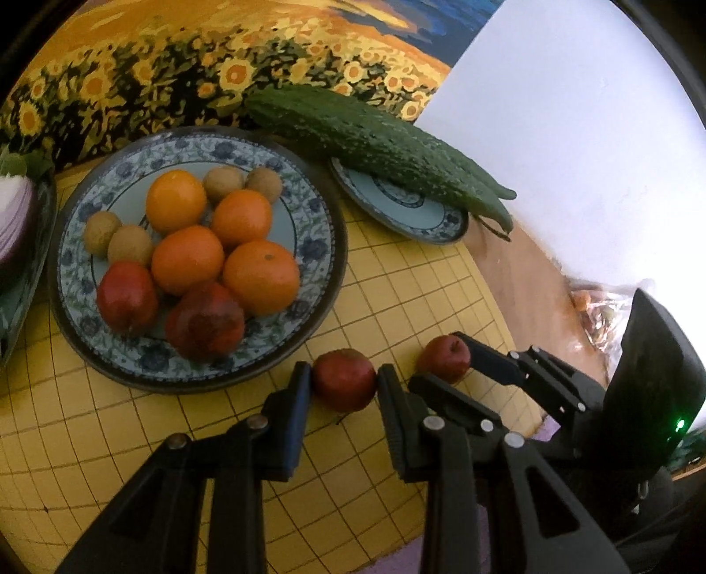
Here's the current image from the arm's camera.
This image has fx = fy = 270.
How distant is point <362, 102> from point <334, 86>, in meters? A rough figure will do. Around 0.04 m.
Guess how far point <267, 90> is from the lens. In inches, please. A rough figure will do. I'd estimate 5 in.
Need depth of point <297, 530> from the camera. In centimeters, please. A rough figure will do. 10 cm or so.
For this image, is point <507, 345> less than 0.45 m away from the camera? yes
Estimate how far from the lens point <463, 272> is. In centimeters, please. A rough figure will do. Depth: 22 cm.
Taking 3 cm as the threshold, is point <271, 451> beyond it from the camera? yes
